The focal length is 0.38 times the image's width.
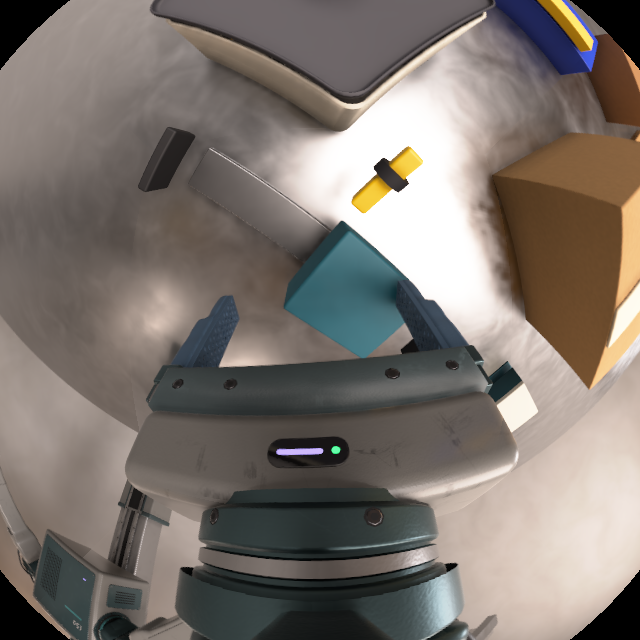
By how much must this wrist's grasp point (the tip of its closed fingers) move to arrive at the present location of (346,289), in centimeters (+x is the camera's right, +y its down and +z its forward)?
(2.1, -0.7, -0.2)

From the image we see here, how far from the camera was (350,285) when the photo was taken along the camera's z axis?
16.0 cm

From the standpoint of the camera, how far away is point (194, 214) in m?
0.197

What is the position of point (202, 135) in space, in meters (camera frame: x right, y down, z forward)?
(-0.104, -0.164, 0.156)

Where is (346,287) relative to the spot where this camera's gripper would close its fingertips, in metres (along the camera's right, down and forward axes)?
(0.021, -0.008, -0.002)

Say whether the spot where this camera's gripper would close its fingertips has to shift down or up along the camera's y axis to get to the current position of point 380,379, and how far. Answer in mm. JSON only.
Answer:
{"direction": "down", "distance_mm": 31}

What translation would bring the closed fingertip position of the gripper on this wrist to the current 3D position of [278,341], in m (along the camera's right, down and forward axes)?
(-0.045, 0.039, 0.116)

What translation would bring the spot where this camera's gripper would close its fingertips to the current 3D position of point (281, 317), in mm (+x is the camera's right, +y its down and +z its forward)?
(-38, 11, 99)

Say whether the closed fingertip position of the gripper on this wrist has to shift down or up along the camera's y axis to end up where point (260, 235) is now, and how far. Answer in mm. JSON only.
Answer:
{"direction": "up", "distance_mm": 64}

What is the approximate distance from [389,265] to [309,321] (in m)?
0.068

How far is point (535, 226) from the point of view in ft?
0.509

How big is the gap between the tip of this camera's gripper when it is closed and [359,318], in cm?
3.6

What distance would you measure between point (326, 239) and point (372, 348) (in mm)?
92

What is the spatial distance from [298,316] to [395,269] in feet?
0.250

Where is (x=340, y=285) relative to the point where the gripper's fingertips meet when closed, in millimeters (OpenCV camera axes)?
(17, -9, -3)

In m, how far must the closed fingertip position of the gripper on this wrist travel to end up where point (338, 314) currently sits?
0.021

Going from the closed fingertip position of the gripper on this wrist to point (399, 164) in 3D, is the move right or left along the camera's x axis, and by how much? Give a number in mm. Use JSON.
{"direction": "right", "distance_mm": 46}

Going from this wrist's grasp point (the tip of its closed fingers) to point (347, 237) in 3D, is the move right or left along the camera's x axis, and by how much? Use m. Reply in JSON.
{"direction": "right", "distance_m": 0.020}

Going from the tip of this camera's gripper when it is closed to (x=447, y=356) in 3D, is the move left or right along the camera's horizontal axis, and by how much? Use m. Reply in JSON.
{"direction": "right", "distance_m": 0.046}

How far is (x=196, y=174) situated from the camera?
0.168 m
